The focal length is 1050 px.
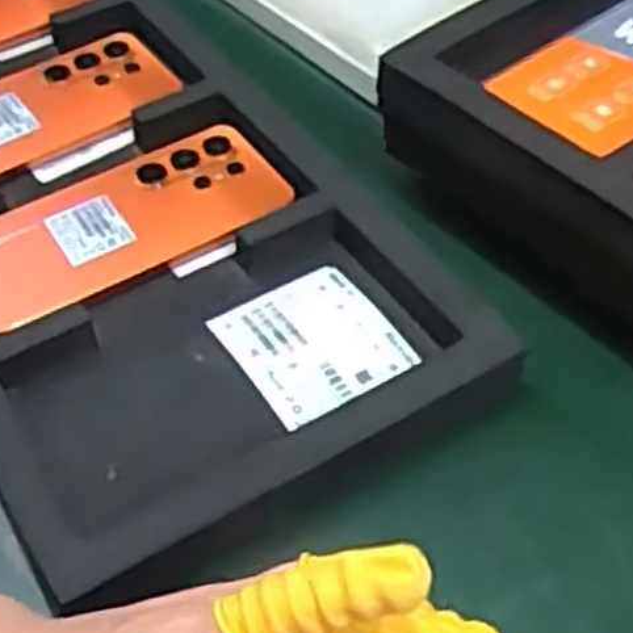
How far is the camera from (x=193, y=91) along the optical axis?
0.587 meters

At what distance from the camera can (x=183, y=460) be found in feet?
1.436

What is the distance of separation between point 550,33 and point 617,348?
16.8cm

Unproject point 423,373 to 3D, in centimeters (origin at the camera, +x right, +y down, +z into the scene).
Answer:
(4.5, 2.4, 45.3)

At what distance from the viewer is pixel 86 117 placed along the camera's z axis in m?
0.601

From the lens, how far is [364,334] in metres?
0.490

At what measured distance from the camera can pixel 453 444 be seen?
0.463 meters

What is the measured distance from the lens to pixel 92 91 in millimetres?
613

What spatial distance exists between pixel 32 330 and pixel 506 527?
22.3 cm

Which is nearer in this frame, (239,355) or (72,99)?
(239,355)

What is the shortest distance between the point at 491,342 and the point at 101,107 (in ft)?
0.927

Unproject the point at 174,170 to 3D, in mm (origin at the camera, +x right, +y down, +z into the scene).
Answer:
(-77, -79, 561)

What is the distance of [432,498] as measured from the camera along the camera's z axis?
44.8cm

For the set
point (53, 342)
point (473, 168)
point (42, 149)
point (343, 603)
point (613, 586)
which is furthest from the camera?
point (42, 149)

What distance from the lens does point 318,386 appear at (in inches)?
18.58

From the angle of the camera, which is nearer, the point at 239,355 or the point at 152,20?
the point at 239,355

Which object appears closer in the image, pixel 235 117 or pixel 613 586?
pixel 613 586

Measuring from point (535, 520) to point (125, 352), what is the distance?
0.198 meters

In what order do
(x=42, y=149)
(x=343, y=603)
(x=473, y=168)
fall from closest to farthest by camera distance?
(x=343, y=603) < (x=473, y=168) < (x=42, y=149)

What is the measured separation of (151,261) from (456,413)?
0.559ft

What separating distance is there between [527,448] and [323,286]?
12.3 centimetres

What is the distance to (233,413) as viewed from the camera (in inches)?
17.93

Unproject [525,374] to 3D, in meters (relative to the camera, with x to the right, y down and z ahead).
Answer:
(0.093, 0.026, 0.477)
